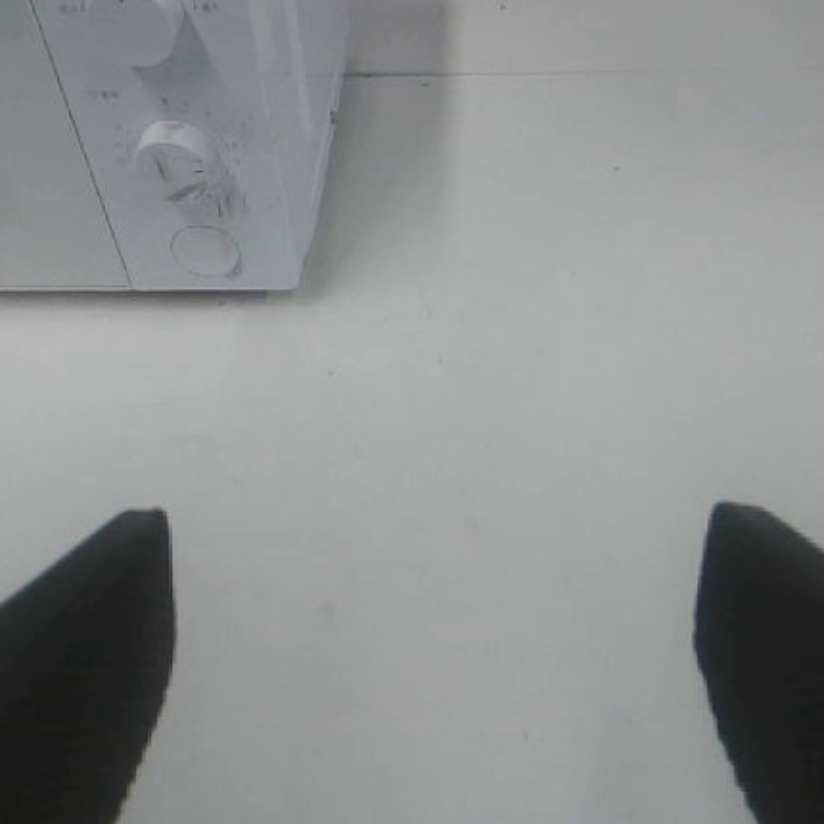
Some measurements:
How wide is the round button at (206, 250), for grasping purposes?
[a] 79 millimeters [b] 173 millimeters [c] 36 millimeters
c

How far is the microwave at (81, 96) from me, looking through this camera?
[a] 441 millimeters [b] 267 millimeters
a

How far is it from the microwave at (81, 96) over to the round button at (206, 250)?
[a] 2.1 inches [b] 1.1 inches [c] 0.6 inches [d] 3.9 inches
d

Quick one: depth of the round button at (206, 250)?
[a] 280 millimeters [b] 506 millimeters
b

